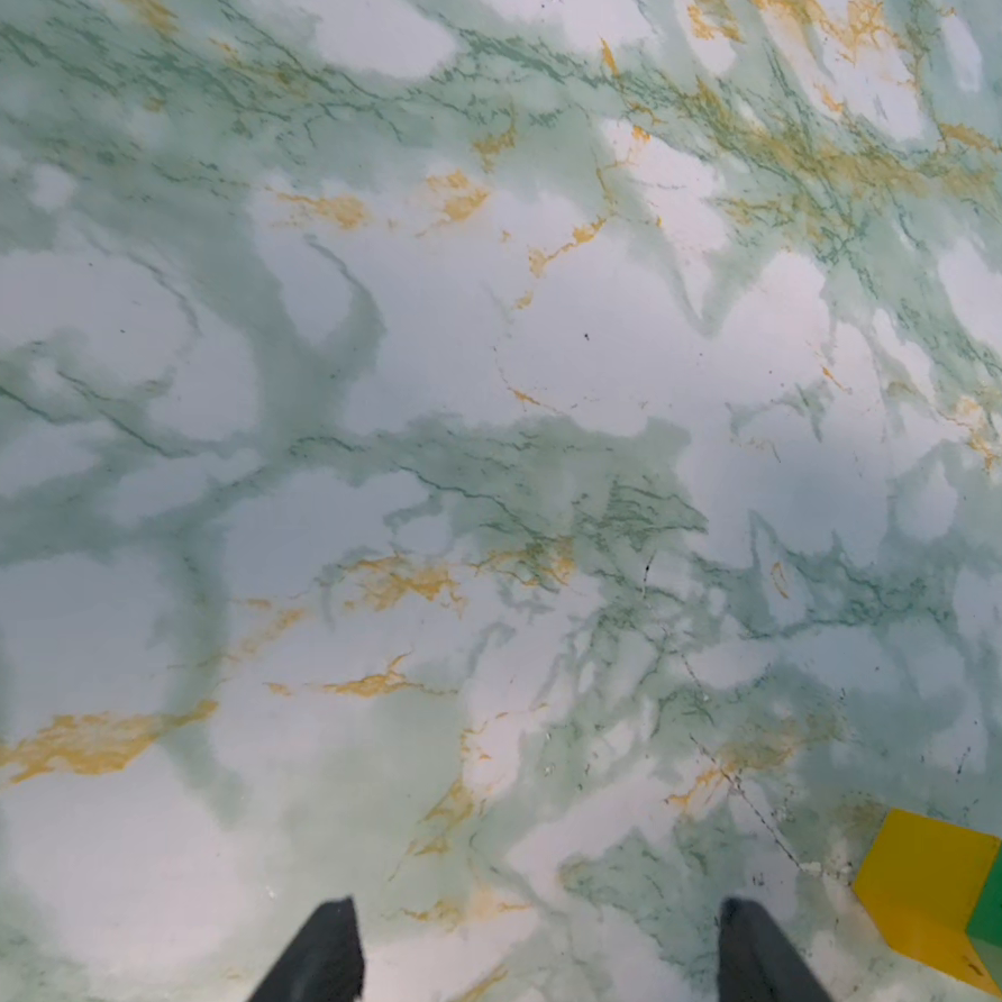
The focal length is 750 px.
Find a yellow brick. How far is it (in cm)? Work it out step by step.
Position in the image: (927, 868)
Edges: (917, 959), (961, 828)
Size in pixels = √((961 − 917)² + (959 − 828)²) = 138 px
True size ≈ 4.3 cm
Distance from the camera = focal length × true size / size in pixels = 750 × 4.3 / 138 = 23.4 cm
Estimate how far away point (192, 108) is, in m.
0.16
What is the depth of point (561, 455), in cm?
20.6
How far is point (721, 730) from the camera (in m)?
0.23
